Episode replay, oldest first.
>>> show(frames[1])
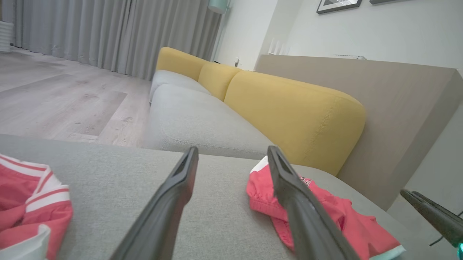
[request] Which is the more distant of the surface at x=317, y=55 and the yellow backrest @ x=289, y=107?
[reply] The surface at x=317, y=55, it's more distant.
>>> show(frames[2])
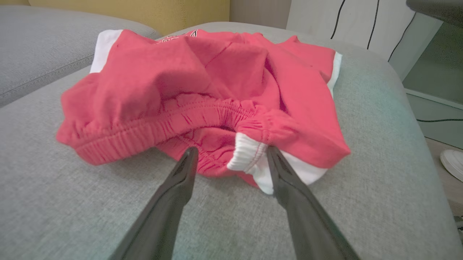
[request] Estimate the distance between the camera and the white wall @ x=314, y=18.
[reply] The depth is 2.7 ft.
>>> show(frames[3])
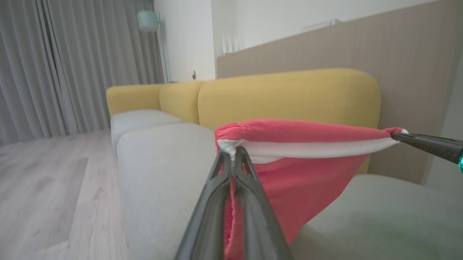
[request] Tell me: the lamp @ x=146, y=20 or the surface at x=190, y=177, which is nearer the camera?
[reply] I'd say the surface at x=190, y=177.
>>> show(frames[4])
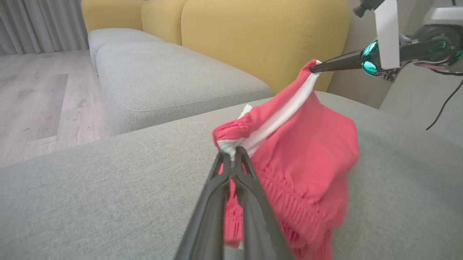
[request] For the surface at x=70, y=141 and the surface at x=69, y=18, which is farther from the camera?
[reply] I think the surface at x=69, y=18.
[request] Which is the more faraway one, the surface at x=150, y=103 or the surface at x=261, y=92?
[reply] The surface at x=261, y=92 is the more distant one.
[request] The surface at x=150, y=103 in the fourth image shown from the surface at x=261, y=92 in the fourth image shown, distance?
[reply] Straight line: 1.4 ft.
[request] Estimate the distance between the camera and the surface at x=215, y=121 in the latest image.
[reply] It's 1.1 ft away.
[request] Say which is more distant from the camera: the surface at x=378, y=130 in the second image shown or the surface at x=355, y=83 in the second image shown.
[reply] The surface at x=355, y=83 in the second image shown, by depth.
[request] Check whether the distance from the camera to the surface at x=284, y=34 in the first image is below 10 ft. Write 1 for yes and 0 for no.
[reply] 1
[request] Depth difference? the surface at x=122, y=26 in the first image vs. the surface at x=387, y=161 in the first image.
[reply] 6.5 ft behind.
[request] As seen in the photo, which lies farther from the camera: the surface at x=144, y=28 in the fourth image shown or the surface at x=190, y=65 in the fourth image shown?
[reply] Probably the surface at x=144, y=28 in the fourth image shown.
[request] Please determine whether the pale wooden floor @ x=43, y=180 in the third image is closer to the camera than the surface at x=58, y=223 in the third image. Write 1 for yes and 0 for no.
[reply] 0
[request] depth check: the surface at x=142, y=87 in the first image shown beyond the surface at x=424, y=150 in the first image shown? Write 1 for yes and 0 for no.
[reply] 1
